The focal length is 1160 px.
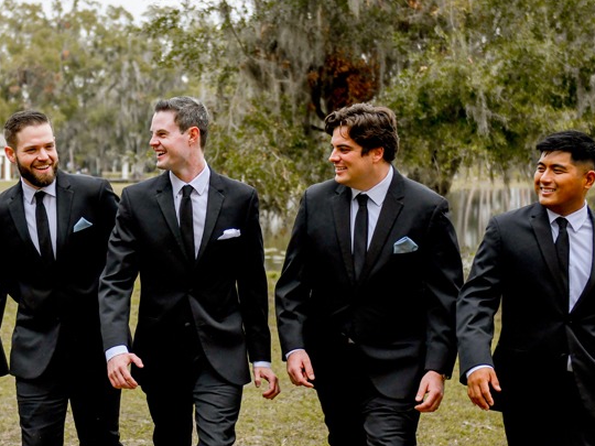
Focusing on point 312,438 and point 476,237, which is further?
point 476,237

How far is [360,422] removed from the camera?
191 inches

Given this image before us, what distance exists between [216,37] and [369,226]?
11.9 metres

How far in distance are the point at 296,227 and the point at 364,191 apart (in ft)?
1.04

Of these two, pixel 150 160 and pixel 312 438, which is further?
pixel 150 160

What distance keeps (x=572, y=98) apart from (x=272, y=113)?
12.7 feet

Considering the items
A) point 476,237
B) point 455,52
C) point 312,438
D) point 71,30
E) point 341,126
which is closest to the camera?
point 341,126

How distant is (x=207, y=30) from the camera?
15963 millimetres

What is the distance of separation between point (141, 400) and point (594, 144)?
7006mm

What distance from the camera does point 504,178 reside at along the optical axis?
17284mm

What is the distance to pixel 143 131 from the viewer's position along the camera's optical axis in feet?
182

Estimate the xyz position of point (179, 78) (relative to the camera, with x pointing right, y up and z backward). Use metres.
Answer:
(-5.88, 7.16, -57.65)

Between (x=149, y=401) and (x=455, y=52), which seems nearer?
(x=149, y=401)

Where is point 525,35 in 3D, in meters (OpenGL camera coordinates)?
(2.66, 2.20, -14.13)

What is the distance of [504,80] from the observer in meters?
14.0

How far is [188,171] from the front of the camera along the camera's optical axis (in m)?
4.82

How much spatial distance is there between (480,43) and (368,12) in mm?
1740

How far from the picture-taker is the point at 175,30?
16.0m

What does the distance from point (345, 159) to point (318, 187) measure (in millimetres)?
213

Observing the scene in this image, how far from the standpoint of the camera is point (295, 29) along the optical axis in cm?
1553

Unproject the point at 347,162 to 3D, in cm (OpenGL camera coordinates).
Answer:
(20, 24, -466)

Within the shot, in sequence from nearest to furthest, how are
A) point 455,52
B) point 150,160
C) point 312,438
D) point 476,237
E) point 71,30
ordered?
1. point 312,438
2. point 455,52
3. point 150,160
4. point 476,237
5. point 71,30

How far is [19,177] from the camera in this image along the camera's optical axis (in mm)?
4984
